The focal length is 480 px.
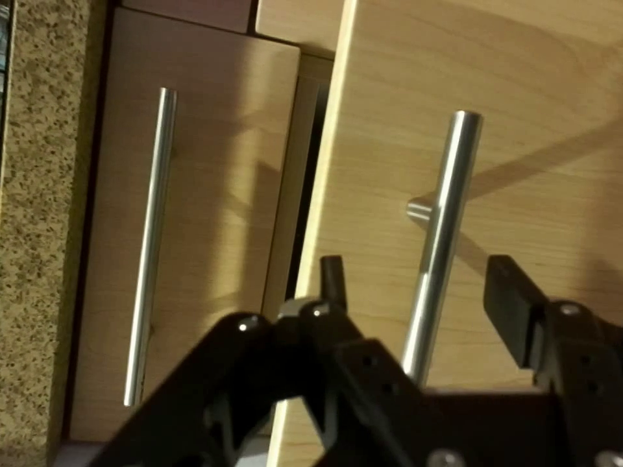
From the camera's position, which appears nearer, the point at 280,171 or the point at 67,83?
the point at 67,83

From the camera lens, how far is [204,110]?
32.7 centimetres

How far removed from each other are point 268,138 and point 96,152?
0.374 ft

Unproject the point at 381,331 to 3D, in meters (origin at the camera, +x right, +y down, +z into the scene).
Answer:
(0.032, 0.044, 0.211)

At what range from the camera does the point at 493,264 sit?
15.7cm

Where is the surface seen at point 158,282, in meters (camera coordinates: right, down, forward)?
(-0.108, 0.035, 0.341)

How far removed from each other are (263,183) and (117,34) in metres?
0.132

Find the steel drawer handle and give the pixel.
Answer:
(440, 227)

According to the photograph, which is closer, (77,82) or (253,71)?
(77,82)

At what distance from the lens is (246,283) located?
353 mm

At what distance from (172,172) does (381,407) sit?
279mm

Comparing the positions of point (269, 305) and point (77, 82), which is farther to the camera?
point (269, 305)

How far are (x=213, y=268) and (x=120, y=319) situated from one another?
0.073 meters

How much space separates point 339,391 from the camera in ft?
0.314

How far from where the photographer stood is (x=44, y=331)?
0.992ft

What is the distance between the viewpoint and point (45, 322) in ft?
0.990

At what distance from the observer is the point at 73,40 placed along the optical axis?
280 mm

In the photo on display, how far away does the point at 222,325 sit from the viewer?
0.119 metres
